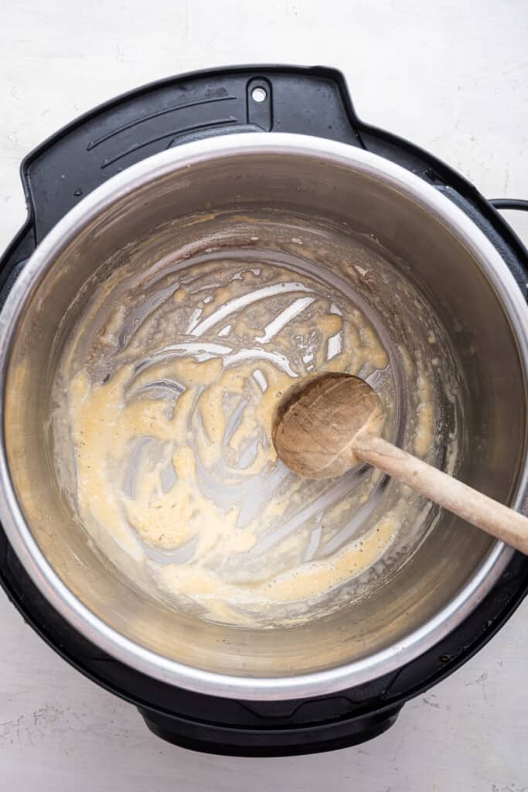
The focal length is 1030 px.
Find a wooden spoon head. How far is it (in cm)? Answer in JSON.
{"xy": [325, 425], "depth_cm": 51.7}
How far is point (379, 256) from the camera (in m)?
0.54
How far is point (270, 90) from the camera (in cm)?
46.9
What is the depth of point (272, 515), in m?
0.57
